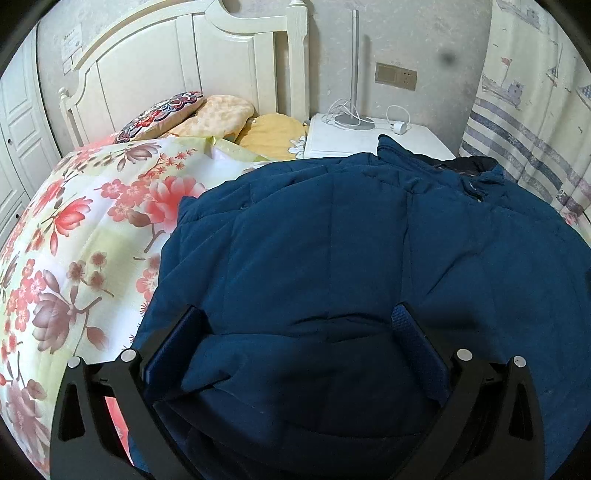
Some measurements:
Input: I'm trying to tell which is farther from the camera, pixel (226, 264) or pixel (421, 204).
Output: That's pixel (421, 204).
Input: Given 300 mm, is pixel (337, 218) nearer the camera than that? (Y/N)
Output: Y.
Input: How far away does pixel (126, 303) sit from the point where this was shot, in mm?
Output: The depth is 133 mm.
